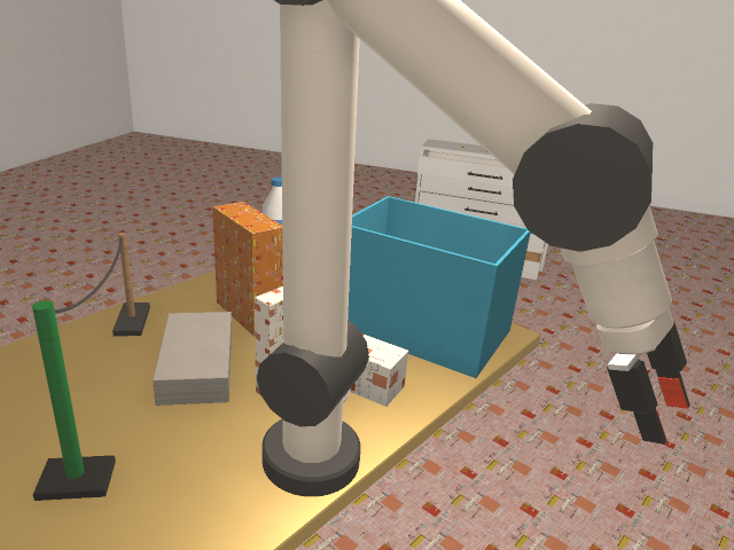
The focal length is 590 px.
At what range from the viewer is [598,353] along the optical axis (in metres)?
2.324

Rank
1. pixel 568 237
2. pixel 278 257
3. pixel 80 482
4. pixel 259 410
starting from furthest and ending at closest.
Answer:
pixel 278 257, pixel 259 410, pixel 80 482, pixel 568 237

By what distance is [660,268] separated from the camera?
53.8 centimetres

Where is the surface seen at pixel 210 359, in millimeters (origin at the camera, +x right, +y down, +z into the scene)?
(-258, 139, 958)

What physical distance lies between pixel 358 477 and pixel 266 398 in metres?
0.185

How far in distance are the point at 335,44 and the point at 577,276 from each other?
31.7 centimetres

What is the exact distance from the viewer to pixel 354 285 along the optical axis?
3.653 feet

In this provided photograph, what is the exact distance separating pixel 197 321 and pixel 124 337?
15.2cm

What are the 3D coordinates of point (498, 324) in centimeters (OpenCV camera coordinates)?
(23.8, 9.1, 109.5)

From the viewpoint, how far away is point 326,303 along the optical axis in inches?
27.02

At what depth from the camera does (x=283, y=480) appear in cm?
77.4

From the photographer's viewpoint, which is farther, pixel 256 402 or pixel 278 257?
pixel 278 257

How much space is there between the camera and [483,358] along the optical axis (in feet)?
3.478

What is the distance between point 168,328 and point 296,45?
2.068 ft

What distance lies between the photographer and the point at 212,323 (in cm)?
105.7

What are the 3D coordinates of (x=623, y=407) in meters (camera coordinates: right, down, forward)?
(0.243, 0.126, 0.578)

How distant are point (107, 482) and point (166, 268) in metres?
2.055

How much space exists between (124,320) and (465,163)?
196.3 centimetres

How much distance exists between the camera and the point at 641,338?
54.5cm

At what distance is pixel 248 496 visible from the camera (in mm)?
772

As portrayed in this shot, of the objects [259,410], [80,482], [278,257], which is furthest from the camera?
[278,257]

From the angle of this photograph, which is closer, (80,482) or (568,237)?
(568,237)
